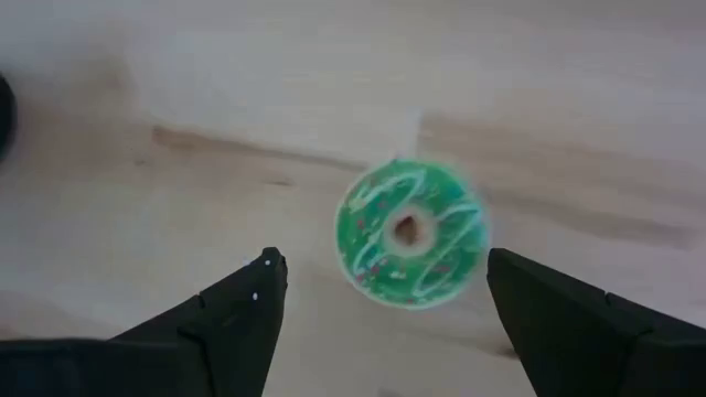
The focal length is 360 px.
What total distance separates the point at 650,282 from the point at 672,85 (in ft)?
0.21

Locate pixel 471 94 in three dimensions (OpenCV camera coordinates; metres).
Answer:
(0.042, -0.038, 0.128)

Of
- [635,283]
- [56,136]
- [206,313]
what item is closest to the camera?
[206,313]

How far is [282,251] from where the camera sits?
13.8 cm

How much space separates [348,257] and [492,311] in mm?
53

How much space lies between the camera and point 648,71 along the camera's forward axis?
0.12 metres

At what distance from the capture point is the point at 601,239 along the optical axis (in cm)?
11.6

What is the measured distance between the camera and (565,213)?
0.390ft

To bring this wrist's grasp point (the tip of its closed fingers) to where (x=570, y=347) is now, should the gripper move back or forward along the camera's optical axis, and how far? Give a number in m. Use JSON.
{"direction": "back", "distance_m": 0.038}

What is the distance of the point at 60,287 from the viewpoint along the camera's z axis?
15.9 centimetres

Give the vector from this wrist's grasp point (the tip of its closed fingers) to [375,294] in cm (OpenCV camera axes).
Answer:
(-0.4, 1.1, 0.3)

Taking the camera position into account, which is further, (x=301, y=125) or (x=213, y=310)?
(x=301, y=125)

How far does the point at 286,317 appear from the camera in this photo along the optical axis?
0.14 meters

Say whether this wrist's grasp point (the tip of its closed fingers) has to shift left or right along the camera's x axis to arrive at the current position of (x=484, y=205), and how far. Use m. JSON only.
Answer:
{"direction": "right", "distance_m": 0.035}

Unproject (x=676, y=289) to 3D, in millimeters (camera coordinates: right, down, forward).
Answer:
(101, 28, 111)

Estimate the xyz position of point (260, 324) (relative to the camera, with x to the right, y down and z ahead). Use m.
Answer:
(-0.022, 0.029, 0.084)

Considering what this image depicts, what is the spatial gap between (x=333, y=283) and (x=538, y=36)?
0.12 metres

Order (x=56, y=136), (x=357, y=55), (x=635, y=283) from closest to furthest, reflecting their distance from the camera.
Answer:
1. (x=635, y=283)
2. (x=357, y=55)
3. (x=56, y=136)

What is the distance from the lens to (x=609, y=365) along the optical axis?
6.2cm

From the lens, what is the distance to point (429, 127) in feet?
0.43

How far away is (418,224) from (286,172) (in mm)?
57

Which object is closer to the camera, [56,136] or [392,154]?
[392,154]

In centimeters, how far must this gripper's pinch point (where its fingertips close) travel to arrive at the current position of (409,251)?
0.8

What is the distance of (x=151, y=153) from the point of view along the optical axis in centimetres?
15.4

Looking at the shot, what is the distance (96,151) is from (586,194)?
199 millimetres

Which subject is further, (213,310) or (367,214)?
(367,214)

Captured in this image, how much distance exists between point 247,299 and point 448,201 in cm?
6.6
